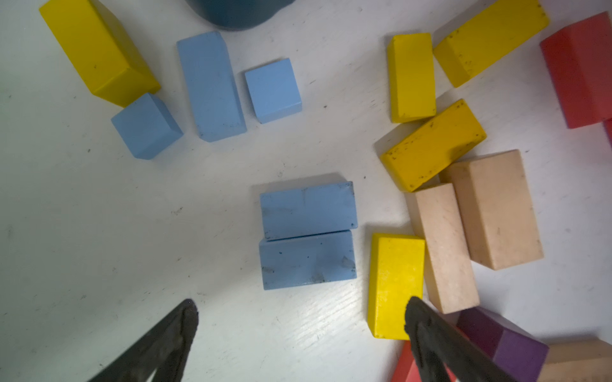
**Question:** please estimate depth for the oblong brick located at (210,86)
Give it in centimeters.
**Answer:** 13.6

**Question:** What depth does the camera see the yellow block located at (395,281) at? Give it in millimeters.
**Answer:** 136

